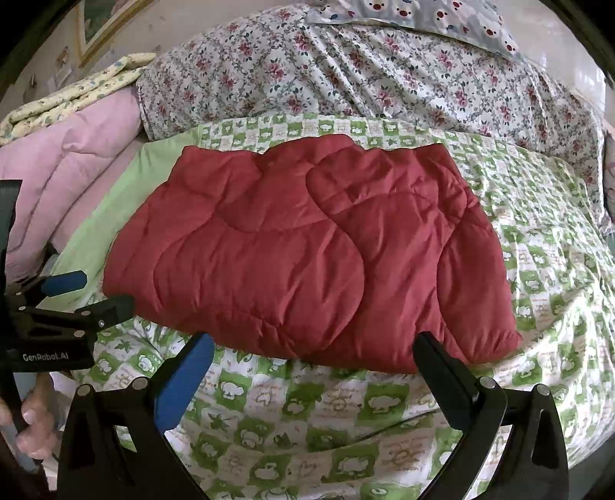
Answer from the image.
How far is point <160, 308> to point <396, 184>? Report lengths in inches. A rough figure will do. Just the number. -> 11
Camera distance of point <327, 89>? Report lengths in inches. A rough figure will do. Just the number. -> 18
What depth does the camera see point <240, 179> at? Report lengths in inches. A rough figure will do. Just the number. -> 11
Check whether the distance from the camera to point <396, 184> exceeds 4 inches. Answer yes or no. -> Yes.
